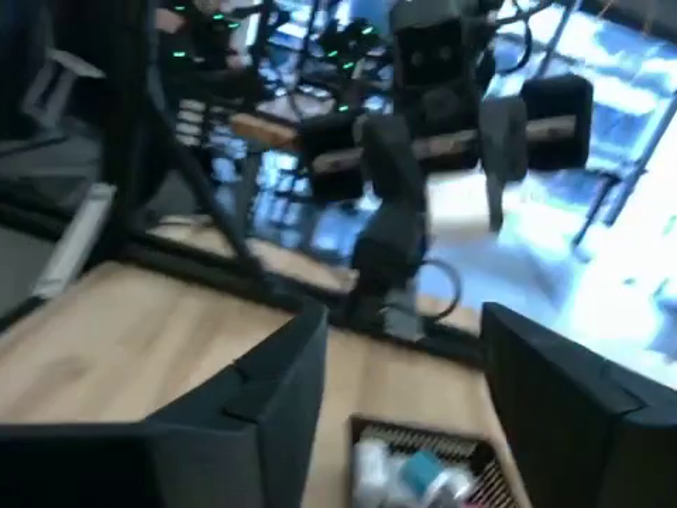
the black tray @ x=466, y=450 from gripper fingertips: 399 mm
